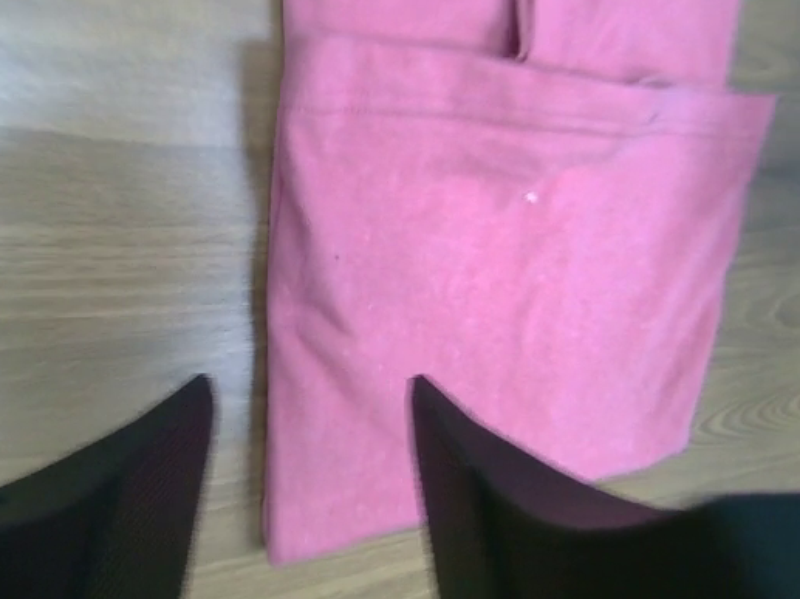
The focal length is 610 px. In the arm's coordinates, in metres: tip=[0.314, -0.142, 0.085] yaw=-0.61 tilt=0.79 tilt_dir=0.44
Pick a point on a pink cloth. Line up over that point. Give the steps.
Pink cloth: at (517, 154)
Going straight down, the gripper lands at: (222, 316)
Gap right in the image ≈ 0.118 m
Gap up in the image ≈ 0.056 m
Image right, in the arm's axes = (cos(yaw), sin(yaw)) = (cos(-0.61), sin(-0.61)) = (0.820, -0.573)
Image up, in the arm's axes = (-sin(yaw), cos(yaw)) = (0.573, 0.820)
Move = gap right * image right + gap up * image up = 0.118 * (0.820, -0.573) + 0.056 * (0.573, 0.820) = (0.129, -0.022) m
Goal = tip + move = (0.314, -0.142) + (0.129, -0.022) = (0.443, -0.164) m
Length of the move = sqrt(0.129^2 + (-0.022)^2) = 0.131 m
Already lined up (within 0.02 m)? 0.131 >= 0.02, so no
